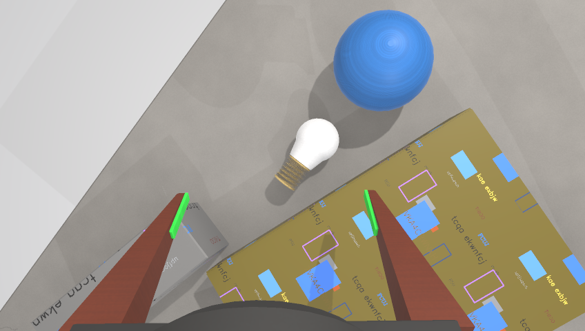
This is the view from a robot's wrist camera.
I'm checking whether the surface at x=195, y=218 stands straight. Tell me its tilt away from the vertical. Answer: 0 deg
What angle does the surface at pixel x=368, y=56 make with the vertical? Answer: 67 deg
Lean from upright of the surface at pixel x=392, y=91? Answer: 40 deg
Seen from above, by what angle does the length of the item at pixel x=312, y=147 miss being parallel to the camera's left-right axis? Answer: 52 deg
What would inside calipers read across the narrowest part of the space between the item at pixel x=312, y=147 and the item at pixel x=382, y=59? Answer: 2 centimetres
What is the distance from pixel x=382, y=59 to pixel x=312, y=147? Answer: 6 centimetres
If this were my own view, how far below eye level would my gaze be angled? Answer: 84 deg
